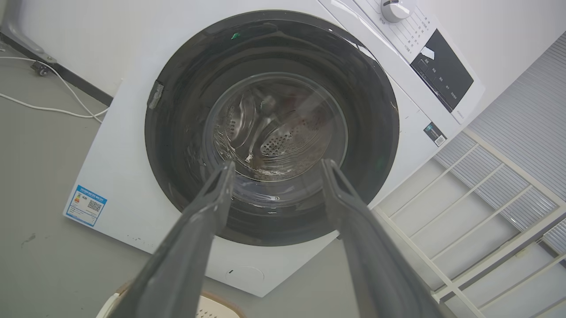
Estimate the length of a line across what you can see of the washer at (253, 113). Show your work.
Physical span ~ 61.3 cm
Edges: (134, 60), (402, 181)
Span in pixels = sqrt((402 - 134)**2 + (181 - 60)**2) = 294 px
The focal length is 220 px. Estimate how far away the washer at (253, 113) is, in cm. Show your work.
Depth = focal length * physical span / span in pixels = 220 * 61.3 / 294 = 45.9 cm
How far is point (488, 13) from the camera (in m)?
0.802
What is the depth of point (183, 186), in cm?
46.4
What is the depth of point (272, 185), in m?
0.560
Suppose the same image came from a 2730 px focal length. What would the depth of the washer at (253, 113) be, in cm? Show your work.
Depth = focal length * physical span / span in pixels = 2730 * 61.3 / 294 = 569.2 cm
